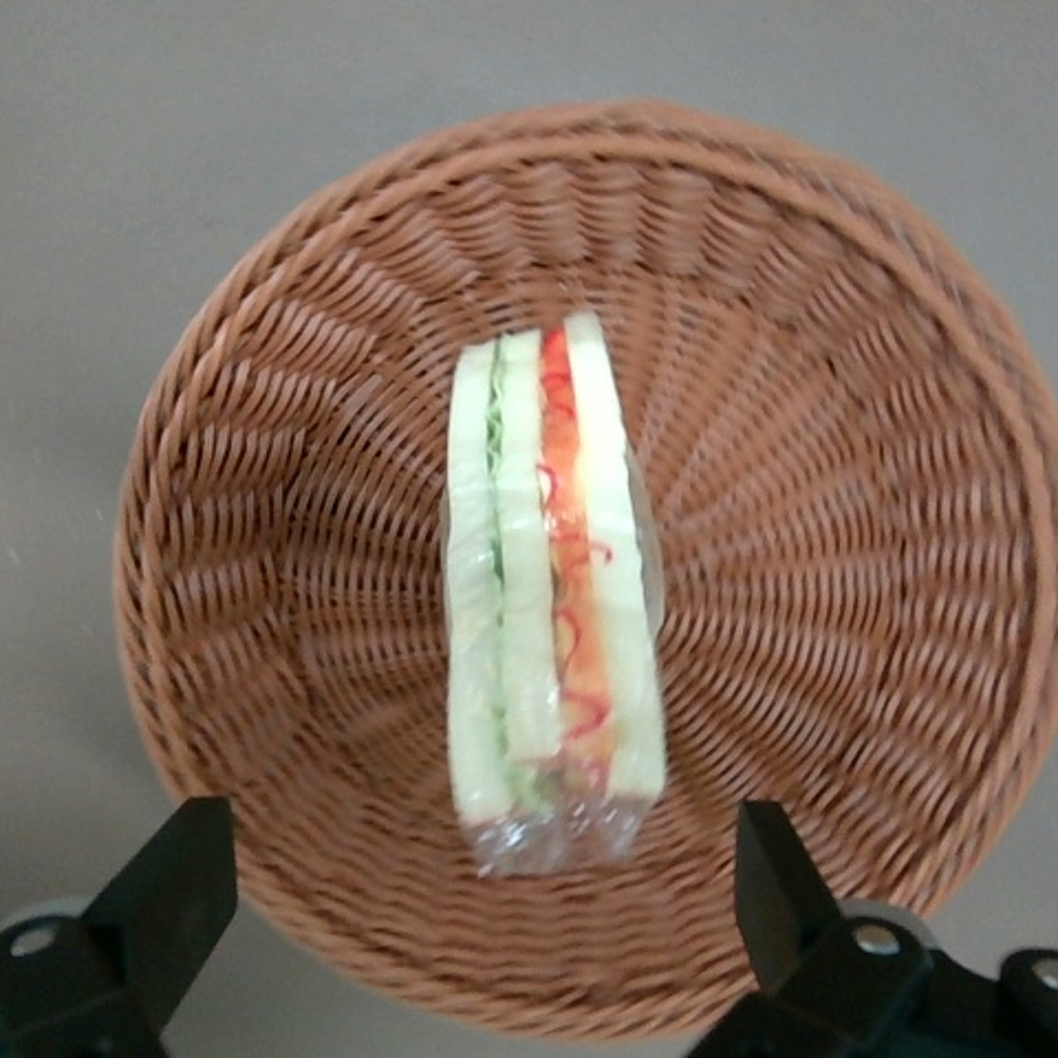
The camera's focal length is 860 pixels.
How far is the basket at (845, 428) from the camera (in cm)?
26.0
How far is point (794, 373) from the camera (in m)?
0.283
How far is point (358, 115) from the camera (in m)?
0.282
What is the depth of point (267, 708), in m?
0.296
